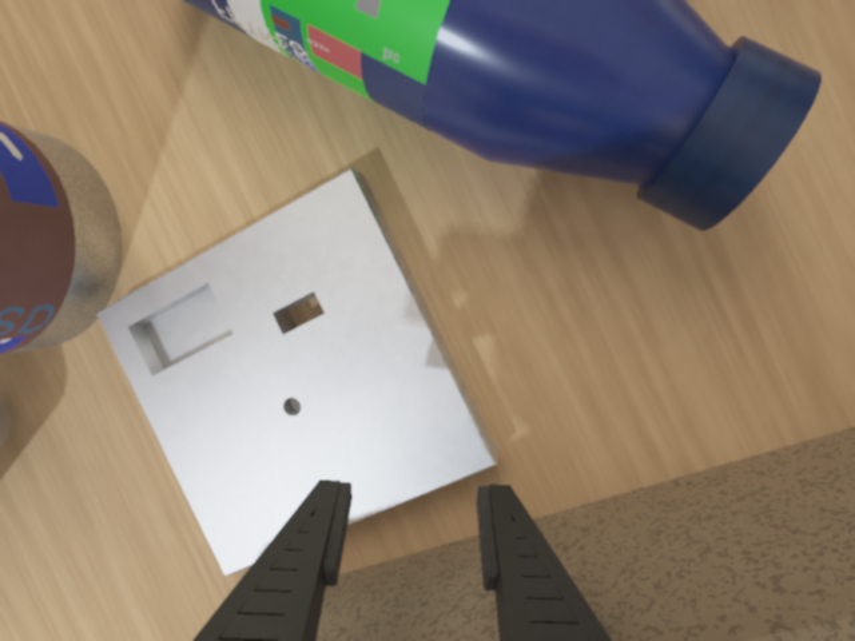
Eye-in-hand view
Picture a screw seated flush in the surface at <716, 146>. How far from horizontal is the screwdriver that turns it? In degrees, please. 66 degrees
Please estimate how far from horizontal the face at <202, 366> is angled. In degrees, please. 0 degrees
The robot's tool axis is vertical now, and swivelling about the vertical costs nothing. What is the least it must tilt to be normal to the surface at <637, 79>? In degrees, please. 22 degrees
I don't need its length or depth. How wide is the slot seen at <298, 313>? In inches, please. 0.2 inches
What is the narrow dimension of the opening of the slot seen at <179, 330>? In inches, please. 0.6 inches
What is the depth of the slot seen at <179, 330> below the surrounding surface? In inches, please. 0.2 inches
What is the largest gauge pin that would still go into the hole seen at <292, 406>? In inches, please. 0.2 inches
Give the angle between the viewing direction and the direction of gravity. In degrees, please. 11 degrees
